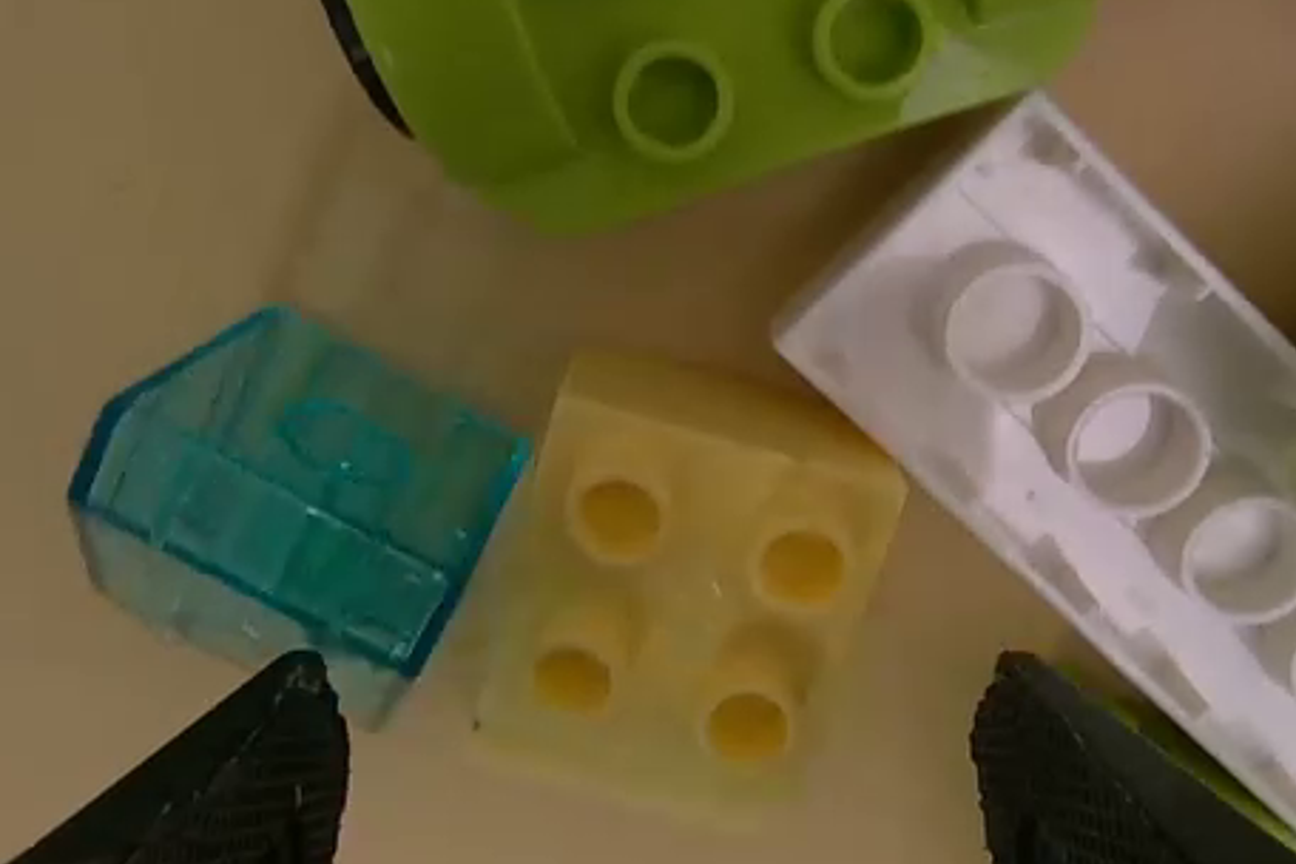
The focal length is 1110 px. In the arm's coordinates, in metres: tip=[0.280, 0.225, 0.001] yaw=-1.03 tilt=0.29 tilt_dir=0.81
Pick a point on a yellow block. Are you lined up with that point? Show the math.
Yellow block: at (672, 592)
Spot straight below the gripper: (662, 662)
Gap right in the image ≈ 0.001 m
Gap up in the image ≈ 0.006 m
Image right, in the arm's axes = (cos(yaw), sin(yaw)) = (cos(-1.03), sin(-1.03)) = (0.515, -0.857)
Image up, in the arm's axes = (-sin(yaw), cos(yaw)) = (0.857, 0.515)
Move = gap right × image right + gap up × image up = 0.001 × (0.515, -0.857) + 0.006 × (0.857, 0.515) = (0.006, 0.002) m
Target = tip + move = (0.280, 0.225) + (0.006, 0.002) = (0.286, 0.227) m
Length of the move = √(0.006² + 0.002²) = 0.006 m
Lined up (within 0.02 m)? 0.006 < 0.02, so yes
